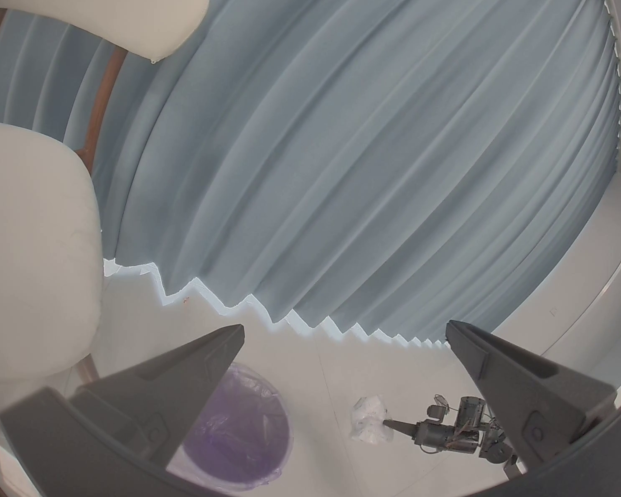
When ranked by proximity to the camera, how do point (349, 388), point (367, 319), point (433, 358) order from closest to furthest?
point (349, 388)
point (367, 319)
point (433, 358)

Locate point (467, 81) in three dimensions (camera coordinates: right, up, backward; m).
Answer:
(0.434, 0.468, -0.393)

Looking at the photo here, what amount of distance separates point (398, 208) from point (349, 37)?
20.46 inches

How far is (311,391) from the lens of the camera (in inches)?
28.18

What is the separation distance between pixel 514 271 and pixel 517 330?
1.119 metres

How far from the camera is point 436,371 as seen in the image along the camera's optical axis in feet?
4.050

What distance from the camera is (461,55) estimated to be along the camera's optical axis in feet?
1.216

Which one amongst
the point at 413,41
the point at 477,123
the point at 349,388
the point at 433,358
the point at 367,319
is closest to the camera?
the point at 413,41

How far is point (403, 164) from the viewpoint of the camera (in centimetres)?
52.9

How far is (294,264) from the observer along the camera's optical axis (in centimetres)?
75.3

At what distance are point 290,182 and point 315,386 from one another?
2.336 ft

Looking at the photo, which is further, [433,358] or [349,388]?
[433,358]

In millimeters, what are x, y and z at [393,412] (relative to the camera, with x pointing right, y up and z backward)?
(338, -751, -805)

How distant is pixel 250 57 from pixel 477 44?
658 millimetres

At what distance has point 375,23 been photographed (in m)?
0.336

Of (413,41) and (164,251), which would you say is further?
(164,251)

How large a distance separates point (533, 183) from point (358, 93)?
39.12 inches

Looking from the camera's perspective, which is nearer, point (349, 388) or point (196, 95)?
point (196, 95)

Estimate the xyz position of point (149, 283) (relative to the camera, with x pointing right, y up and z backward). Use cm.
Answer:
(-53.2, -12.8, -63.6)

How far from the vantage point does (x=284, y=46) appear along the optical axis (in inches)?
13.74

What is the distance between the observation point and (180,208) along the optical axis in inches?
22.23

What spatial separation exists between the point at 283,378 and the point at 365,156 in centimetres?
77.6

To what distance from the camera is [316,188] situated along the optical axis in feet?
1.748
